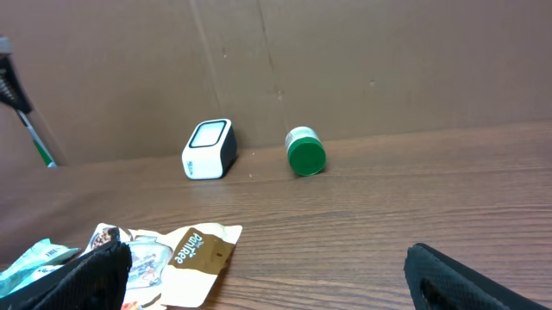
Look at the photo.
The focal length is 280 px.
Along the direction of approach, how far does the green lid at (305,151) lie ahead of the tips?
approx. 15 inches

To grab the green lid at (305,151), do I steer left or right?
right

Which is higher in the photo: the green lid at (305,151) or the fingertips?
the green lid at (305,151)

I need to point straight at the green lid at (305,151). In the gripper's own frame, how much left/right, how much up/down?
2 inches to the right, then 5 inches down

